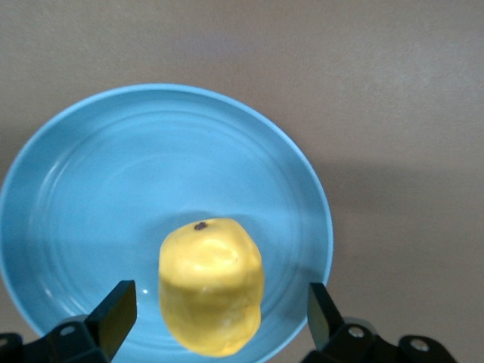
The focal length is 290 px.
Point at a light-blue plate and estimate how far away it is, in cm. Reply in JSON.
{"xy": [91, 174], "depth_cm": 18.1}
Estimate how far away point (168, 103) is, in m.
0.172
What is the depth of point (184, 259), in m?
0.159
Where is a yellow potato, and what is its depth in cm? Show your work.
Pixel: (212, 286)
Edge pixels: (158, 287), (263, 287)
Size in the image = 263 - 158 = 105 px
Actual size ~ 6.1 cm
Distance = focal length * actual size / size in the image = 290 * 6.1 / 105 = 16.8 cm
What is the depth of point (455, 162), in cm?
19.9
